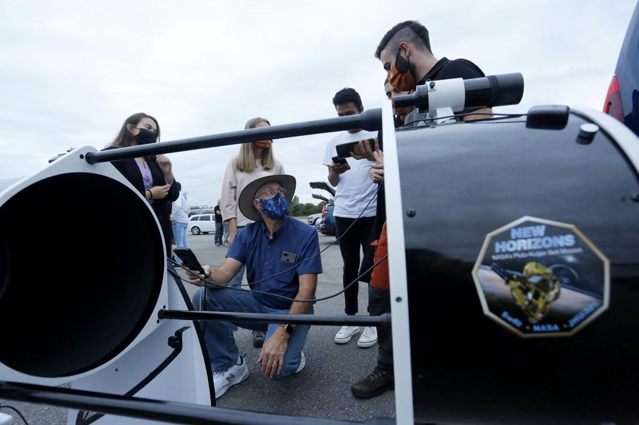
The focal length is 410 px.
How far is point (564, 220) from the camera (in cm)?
86.6
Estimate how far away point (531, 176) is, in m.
0.891
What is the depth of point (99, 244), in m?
1.608
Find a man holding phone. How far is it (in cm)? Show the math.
Pixel: (350, 206)
Edges: (347, 87), (360, 346)
Size in the image = sqrt((360 - 347)^2 + (346 - 87)^2) = 259 px
True size ≈ 162.6 cm
Depth = focal length * true size / size in the image = 410 * 162.6 / 259 = 257.4 cm
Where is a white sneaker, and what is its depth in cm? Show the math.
Pixel: (229, 377)
Edges: (215, 388), (245, 363)
Size in the image = sqrt((245 - 215)^2 + (388 - 363)^2) = 39 px
True size ≈ 20.4 cm
Depth = focal length * true size / size in the image = 410 * 20.4 / 39 = 214.5 cm
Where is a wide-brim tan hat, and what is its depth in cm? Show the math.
Pixel: (256, 185)
Edges: (239, 206), (292, 175)
Size in the image = sqrt((292 - 239)^2 + (206 - 175)^2) = 61 px
True size ≈ 34.5 cm
Depth = focal length * true size / size in the image = 410 * 34.5 / 61 = 231.9 cm
